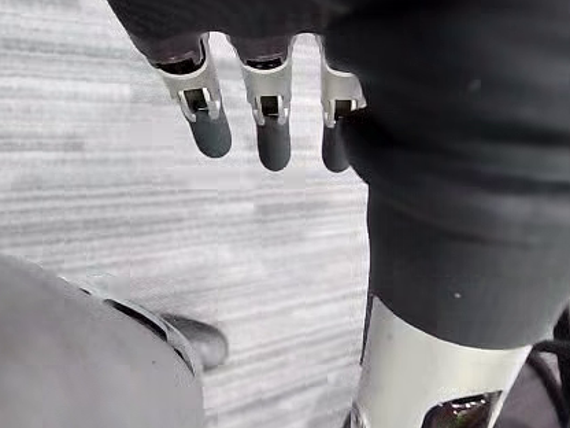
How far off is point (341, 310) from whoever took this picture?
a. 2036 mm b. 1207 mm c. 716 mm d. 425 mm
c
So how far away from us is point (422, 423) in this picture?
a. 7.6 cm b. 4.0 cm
a
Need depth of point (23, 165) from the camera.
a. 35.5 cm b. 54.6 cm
b
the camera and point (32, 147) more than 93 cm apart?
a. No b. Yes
a
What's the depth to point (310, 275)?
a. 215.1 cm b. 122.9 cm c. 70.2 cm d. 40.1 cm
c
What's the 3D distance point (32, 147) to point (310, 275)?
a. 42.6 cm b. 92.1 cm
a
